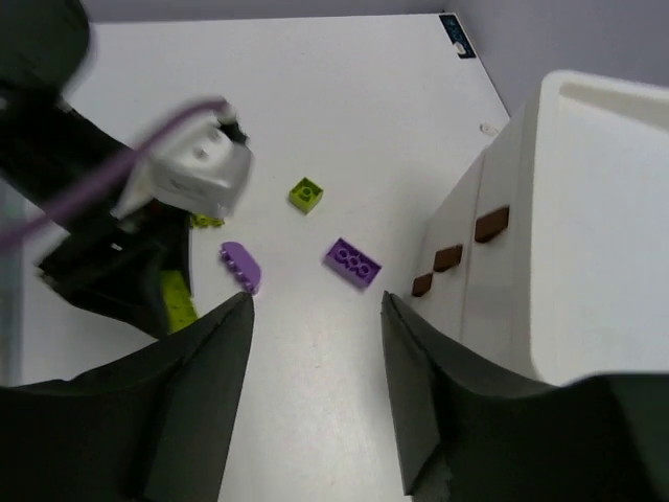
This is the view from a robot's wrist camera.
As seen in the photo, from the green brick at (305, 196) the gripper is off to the right.
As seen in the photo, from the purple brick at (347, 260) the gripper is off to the left.
